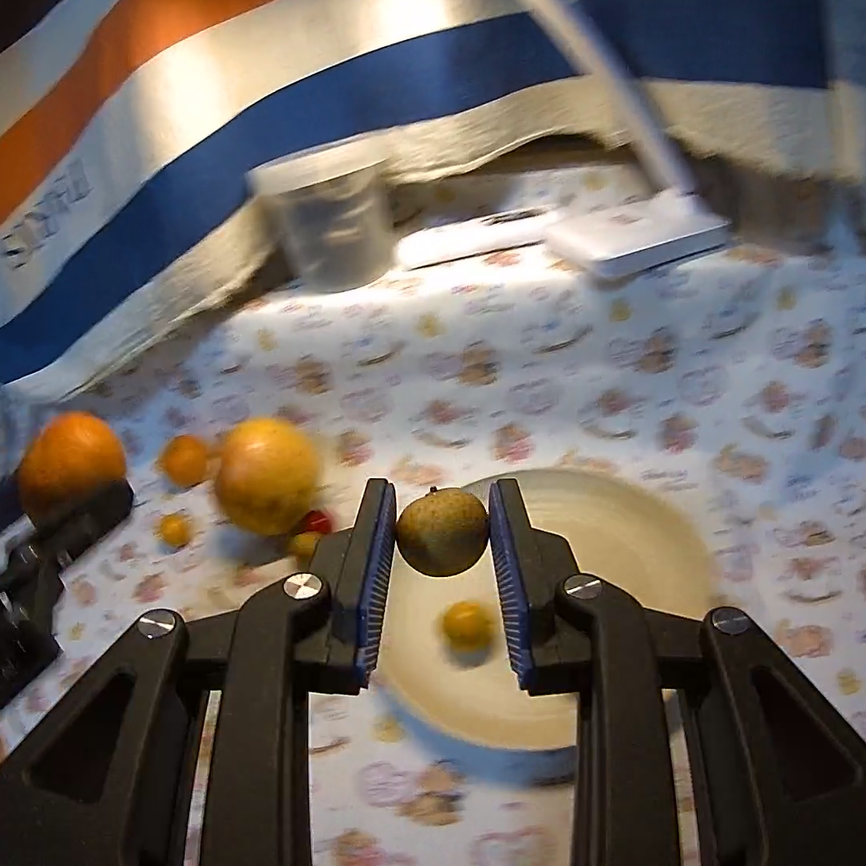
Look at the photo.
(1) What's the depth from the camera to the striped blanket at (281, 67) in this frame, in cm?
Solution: 33.3 centimeters
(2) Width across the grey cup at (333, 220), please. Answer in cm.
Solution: 9.1 centimeters
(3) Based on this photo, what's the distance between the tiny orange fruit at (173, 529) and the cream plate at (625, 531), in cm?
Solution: 33.9 centimeters
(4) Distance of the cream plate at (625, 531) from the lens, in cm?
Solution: 28.8 centimeters
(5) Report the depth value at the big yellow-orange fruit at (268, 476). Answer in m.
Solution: 0.306 meters
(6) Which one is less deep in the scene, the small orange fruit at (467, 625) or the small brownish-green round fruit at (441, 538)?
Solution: the small brownish-green round fruit
